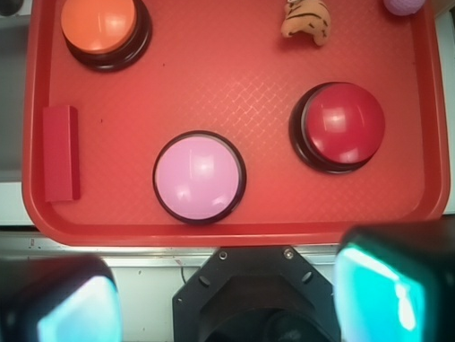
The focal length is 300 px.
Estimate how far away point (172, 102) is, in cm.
29.0
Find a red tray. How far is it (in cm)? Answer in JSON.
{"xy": [227, 46], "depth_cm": 29.4}
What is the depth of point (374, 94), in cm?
29.2
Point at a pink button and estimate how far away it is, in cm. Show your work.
Location: (199, 177)
Opposite edges: (153, 177), (245, 177)
Span in the image = 245 − 153 = 92 px
Actual span ≈ 8.0 cm
Depth = focal length × actual span ÷ span in the image = 300 × 8.0 ÷ 92 = 26.1 cm
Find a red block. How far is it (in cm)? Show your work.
Location: (62, 153)
Opposite edges: (59, 106), (62, 200)
Span in the image = √((62 − 59)² + (200 − 106)²) = 94 px
Actual span ≈ 9.0 cm
Depth = focal length × actual span ÷ span in the image = 300 × 9.0 ÷ 94 = 28.7 cm
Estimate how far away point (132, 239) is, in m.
0.271
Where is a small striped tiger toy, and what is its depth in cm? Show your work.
Location: (306, 16)
Opposite edges: (285, 5), (330, 17)
Span in the image = √((330 − 285)² + (17 − 5)²) = 47 px
Actual span ≈ 4.3 cm
Depth = focal length × actual span ÷ span in the image = 300 × 4.3 ÷ 47 = 27.4 cm
